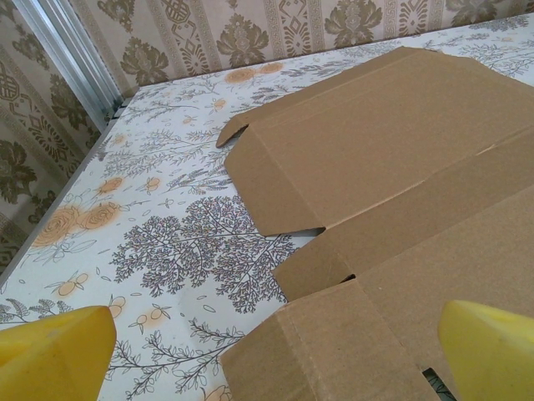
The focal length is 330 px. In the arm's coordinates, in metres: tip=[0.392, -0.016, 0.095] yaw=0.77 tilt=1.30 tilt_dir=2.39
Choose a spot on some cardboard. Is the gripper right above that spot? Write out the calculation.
Cardboard: at (414, 170)
Spot straight below the gripper: (302, 384)
Error right in the image ≈ 0.084 m
Error up in the image ≈ 0.126 m
Image right, in the arm's axes = (cos(yaw), sin(yaw)) = (cos(0.77), sin(0.77)) = (0.718, 0.696)
Image up, in the arm's axes = (-sin(yaw), cos(yaw)) = (-0.696, 0.718)
Move = error right × image right + error up × image up = 0.084 × (0.718, 0.696) + 0.126 × (-0.696, 0.718) = (-0.027, 0.149) m
Goal = tip + move = (0.392, -0.016) + (-0.027, 0.149) = (0.365, 0.133) m
Distance to move = √((-0.027)² + 0.149²) = 0.151 m
Lined up (within 0.02 m)? 0.151 ≥ 0.02, so no
